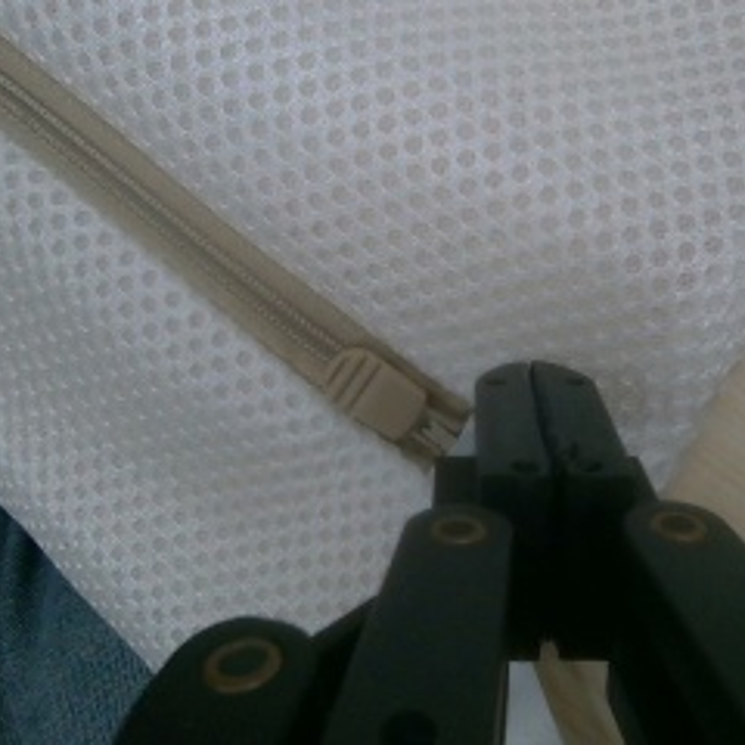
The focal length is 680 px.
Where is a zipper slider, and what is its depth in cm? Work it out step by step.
Location: (370, 389)
Opposite edges: (333, 363), (449, 446)
Span in pixels = sqrt((449 - 333)^2 + (446 - 363)^2) = 143 px
Real span ≈ 2.1 cm
Distance from the camera = focal length * real span / span in pixels = 680 * 2.1 / 143 = 10.0 cm
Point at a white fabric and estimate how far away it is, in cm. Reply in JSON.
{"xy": [547, 178], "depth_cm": 9.8}
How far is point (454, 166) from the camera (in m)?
0.101
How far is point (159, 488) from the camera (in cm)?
10.7
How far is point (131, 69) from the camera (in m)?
0.118
